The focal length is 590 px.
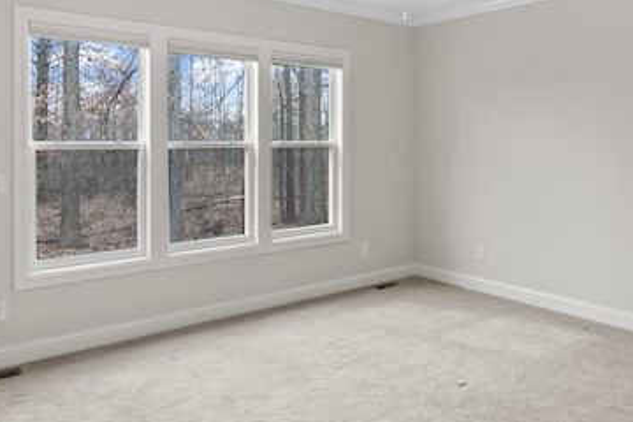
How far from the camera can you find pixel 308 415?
10.0ft

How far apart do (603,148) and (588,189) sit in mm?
332

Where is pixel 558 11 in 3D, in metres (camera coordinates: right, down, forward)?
(1.90, -1.56, 4.41)

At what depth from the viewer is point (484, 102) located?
16.6 ft

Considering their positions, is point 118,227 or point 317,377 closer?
point 317,377

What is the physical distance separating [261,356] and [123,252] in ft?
4.02

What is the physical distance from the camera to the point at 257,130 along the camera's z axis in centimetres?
475

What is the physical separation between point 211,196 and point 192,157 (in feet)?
1.12

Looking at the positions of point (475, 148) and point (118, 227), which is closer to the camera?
point (118, 227)

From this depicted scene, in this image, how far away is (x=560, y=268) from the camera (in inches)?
183

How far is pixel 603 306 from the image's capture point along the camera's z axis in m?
4.38

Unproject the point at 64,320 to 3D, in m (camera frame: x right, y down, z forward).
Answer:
(-1.58, 0.68, 3.97)

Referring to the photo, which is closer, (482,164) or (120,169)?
(120,169)

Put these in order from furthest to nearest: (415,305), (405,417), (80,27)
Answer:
(415,305) → (80,27) → (405,417)

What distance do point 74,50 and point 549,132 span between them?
353cm

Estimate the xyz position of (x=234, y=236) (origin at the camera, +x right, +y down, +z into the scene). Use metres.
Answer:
(-0.63, 0.19, 4.78)

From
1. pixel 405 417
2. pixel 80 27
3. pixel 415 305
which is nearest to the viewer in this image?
pixel 405 417

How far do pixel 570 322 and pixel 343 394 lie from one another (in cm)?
206

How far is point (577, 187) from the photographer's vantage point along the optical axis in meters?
4.45

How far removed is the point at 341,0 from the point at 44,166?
2678mm

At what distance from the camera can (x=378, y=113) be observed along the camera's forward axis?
5.46 meters

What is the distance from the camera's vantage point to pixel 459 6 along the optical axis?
16.6 feet

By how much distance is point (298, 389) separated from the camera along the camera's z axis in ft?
11.0
